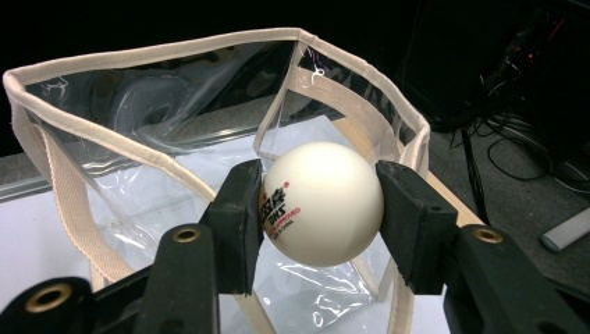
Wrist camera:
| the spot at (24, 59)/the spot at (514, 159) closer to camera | spot at (24, 59) |
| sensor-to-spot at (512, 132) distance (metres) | 1.53 |
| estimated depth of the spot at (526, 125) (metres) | 1.57 |
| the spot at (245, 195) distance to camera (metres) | 0.08 |
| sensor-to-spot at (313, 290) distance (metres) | 0.31 |
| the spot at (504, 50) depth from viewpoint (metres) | 1.40 |
